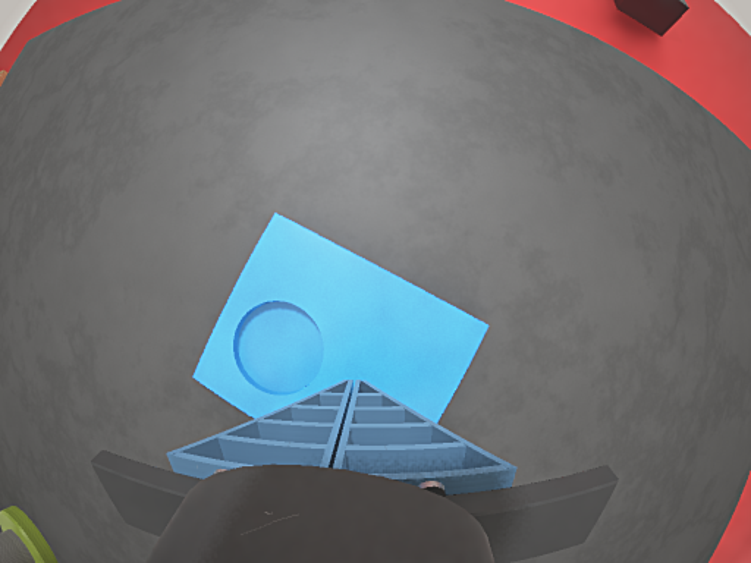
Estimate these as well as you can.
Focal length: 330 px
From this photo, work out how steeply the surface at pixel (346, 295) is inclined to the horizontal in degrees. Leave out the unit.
0
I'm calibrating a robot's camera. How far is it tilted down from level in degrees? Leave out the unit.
84
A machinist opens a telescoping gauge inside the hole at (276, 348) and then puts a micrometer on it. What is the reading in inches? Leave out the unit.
1.7
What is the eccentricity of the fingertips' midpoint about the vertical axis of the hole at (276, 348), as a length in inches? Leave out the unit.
1.5
